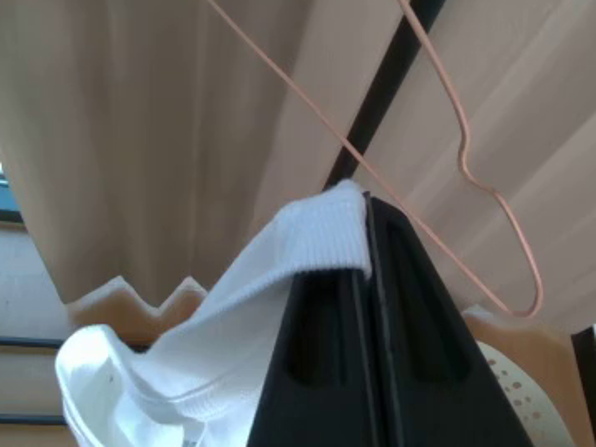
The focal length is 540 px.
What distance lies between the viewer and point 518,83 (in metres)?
0.62

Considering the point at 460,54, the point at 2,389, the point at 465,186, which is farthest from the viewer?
the point at 2,389

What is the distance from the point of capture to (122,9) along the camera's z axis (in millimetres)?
558

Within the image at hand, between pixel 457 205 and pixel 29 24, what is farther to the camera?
pixel 457 205

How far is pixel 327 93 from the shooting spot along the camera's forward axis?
0.65 m

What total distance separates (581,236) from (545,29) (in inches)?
20.75

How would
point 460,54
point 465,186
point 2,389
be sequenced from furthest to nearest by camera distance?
point 2,389 > point 465,186 > point 460,54

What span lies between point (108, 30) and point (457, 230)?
0.63m

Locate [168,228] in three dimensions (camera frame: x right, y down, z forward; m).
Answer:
(-0.233, 0.010, 0.977)

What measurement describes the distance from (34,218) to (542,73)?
0.80 m

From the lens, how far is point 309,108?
662 millimetres

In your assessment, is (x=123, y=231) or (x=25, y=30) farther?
(x=123, y=231)

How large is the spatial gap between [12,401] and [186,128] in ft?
2.39

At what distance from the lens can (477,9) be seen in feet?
1.78

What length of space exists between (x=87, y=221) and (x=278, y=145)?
1.541 feet

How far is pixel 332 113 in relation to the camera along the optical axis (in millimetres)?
680

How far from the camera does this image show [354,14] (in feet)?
1.80

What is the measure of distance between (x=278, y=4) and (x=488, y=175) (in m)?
0.42

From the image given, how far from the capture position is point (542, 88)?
0.63 m

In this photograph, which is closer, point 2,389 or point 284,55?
point 284,55

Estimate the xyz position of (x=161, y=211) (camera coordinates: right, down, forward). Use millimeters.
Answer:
(-230, -19, 918)

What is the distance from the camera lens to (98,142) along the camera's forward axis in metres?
0.84

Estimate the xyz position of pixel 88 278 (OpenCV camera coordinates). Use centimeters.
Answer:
(-44.9, 11.9, 116.1)
